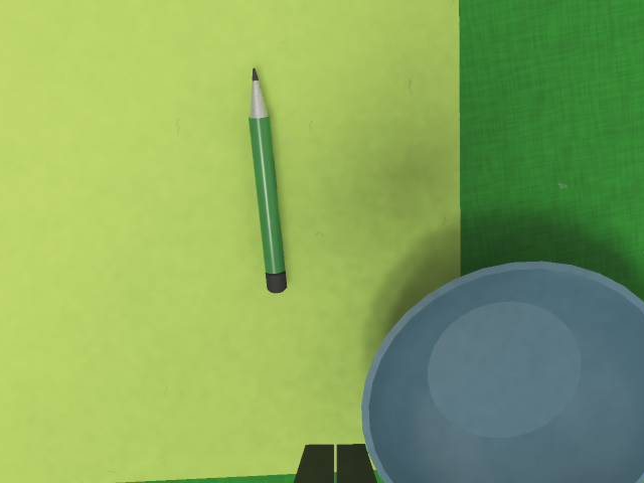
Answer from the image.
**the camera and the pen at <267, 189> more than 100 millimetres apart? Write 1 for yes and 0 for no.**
1

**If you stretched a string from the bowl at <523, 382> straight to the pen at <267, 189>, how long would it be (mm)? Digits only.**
142

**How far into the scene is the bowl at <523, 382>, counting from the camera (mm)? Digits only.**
297

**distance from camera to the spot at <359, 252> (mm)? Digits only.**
285

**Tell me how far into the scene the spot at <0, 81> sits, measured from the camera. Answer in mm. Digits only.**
269

